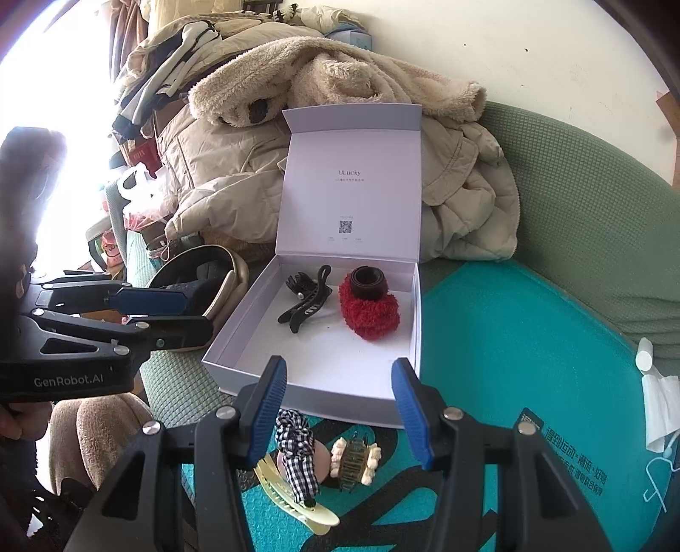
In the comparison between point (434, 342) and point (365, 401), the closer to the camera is point (365, 401).
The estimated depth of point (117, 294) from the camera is 122 mm.
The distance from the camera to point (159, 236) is 461 mm.
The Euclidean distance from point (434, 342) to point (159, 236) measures 566 mm.
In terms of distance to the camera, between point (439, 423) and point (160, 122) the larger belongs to point (160, 122).
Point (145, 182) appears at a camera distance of 432 mm.
